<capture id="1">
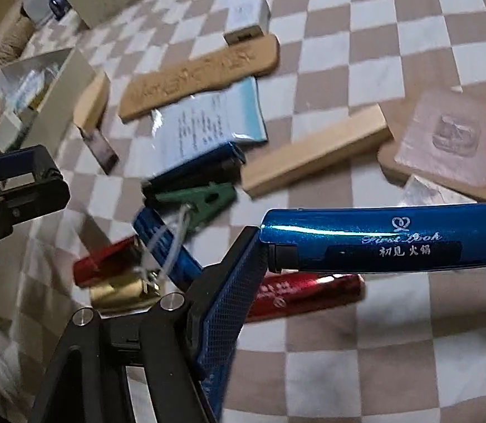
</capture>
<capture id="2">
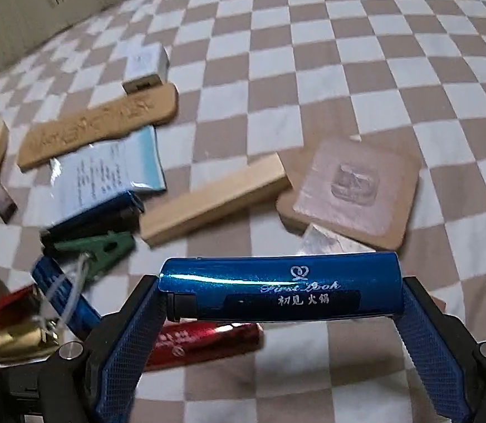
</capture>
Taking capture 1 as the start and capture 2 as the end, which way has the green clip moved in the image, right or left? left
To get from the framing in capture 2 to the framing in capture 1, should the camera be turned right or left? left
